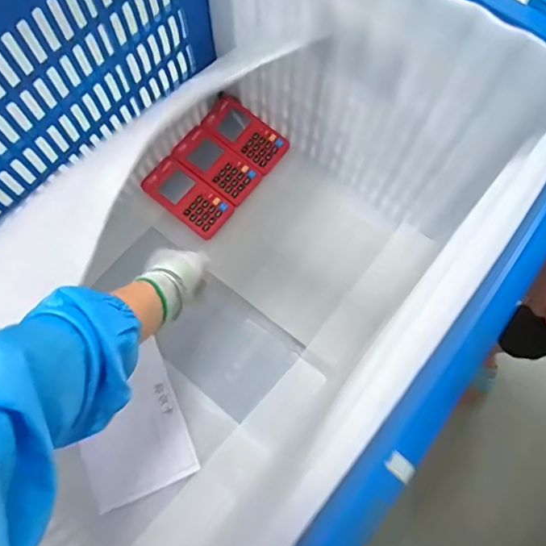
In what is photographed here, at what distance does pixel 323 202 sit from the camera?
74.4cm

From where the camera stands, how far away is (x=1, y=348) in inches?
12.07

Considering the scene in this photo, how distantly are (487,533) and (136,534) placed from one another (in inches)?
30.79

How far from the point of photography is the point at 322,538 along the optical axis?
282mm

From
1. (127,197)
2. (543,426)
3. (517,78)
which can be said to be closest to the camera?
(517,78)

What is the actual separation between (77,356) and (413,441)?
0.245 m

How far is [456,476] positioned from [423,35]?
97.1 cm

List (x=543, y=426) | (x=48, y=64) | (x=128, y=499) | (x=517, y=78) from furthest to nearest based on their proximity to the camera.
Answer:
1. (x=543, y=426)
2. (x=128, y=499)
3. (x=48, y=64)
4. (x=517, y=78)

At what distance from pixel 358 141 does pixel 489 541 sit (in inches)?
35.49

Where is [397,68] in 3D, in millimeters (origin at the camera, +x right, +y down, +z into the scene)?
(128, -211, 486)

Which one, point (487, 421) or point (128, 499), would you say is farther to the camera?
point (487, 421)

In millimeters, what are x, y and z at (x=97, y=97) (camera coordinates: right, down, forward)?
(-209, -208, 561)

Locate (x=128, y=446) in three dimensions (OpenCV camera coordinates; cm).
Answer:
(-19.6, 23.5, 64.7)

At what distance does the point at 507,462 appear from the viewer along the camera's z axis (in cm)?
102.1

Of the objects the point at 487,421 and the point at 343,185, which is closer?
the point at 343,185

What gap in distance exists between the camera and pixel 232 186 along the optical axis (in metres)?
0.741

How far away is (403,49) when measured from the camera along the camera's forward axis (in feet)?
1.517

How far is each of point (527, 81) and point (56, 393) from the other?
1.480ft

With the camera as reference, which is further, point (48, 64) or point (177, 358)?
point (177, 358)

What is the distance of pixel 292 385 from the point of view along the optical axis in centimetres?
67.5

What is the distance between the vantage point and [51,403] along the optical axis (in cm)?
32.8

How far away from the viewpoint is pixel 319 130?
692 mm

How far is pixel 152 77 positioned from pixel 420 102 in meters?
0.341
